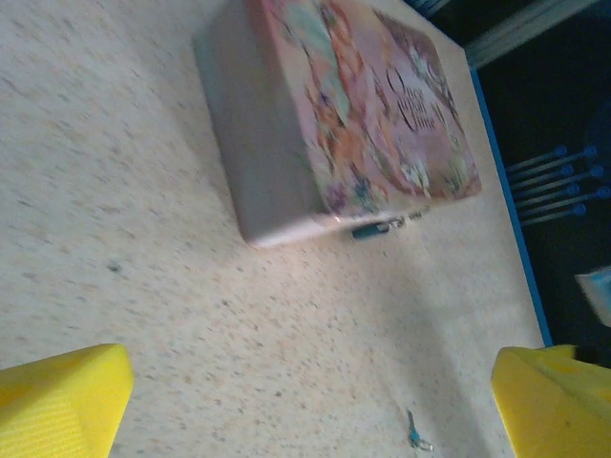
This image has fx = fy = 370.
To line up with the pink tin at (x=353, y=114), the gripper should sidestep right.
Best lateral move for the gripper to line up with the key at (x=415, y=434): right.
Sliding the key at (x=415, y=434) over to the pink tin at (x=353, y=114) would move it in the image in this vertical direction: up.
